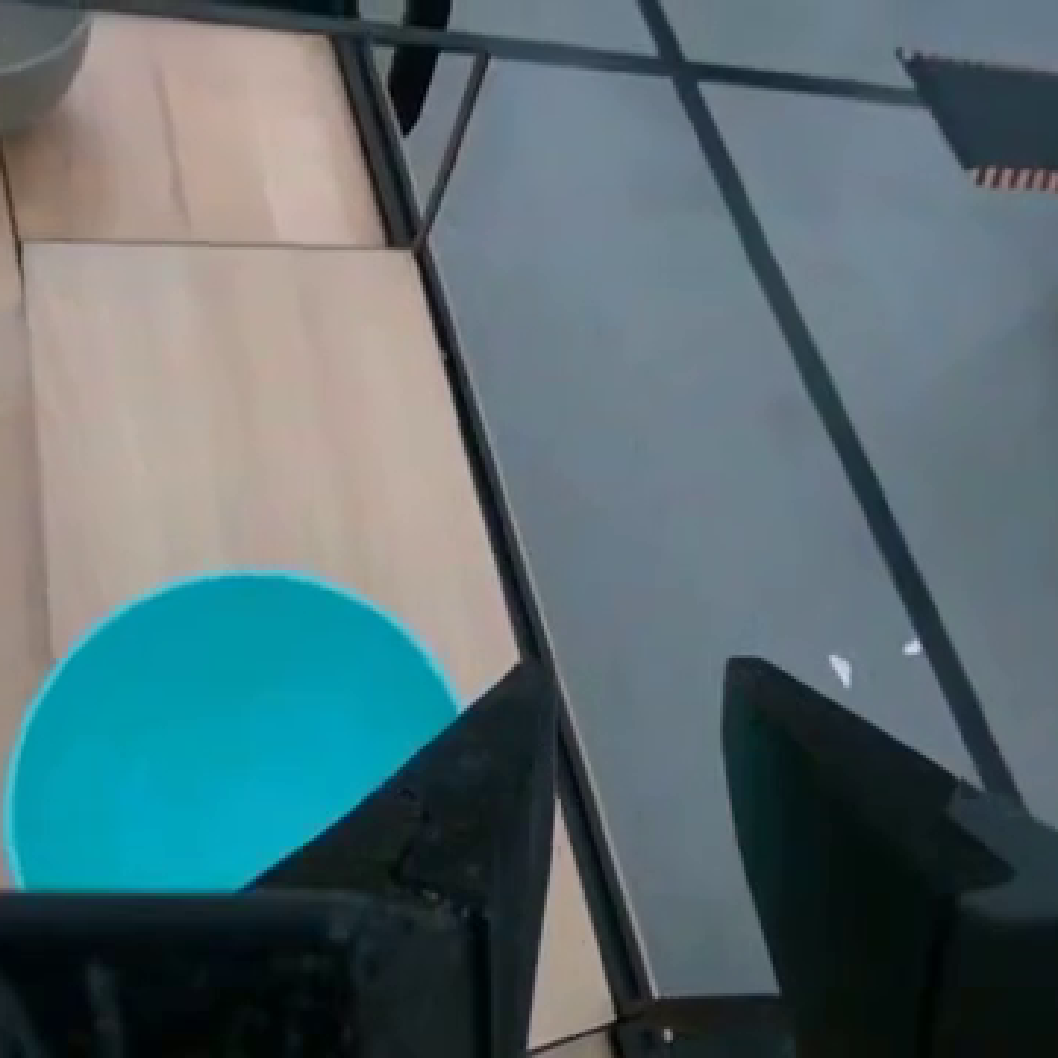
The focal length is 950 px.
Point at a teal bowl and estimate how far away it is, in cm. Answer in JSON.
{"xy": [239, 703], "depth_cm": 36.6}
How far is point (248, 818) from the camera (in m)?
0.359
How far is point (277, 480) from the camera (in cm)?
44.7
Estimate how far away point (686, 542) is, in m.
1.641
